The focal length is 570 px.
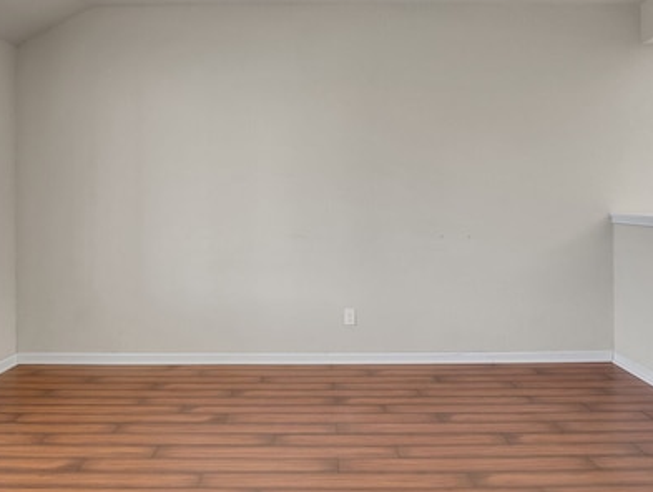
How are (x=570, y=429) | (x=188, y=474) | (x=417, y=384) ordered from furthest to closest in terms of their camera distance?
(x=417, y=384) → (x=570, y=429) → (x=188, y=474)

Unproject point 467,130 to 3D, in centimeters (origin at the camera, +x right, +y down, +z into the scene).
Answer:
(105, -86, 418)

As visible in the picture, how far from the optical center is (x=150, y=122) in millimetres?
4159

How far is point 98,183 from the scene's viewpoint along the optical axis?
13.8ft

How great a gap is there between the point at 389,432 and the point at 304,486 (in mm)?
692

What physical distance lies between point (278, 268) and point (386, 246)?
0.81 meters

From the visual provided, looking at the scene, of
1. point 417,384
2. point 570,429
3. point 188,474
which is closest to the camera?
point 188,474

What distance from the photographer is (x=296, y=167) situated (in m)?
4.18

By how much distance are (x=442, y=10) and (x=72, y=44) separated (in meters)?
2.78

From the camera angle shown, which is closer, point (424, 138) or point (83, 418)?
point (83, 418)

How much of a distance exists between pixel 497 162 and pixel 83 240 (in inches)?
123

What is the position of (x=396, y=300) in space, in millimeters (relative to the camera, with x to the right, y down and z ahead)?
(515, 386, 4273)

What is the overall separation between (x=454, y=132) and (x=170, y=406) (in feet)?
8.79

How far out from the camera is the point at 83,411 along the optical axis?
3413 millimetres

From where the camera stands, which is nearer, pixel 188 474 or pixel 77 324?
pixel 188 474

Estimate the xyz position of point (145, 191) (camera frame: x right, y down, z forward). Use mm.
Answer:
(-1340, -407, 4201)

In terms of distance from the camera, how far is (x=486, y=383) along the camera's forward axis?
3.88 meters

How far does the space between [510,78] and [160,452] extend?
337 cm

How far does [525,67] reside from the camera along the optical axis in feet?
13.6

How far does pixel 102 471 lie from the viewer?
2.69 metres

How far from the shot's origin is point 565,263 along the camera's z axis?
4278 millimetres

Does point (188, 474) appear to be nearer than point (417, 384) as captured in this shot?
Yes

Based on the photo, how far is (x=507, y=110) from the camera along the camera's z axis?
417cm
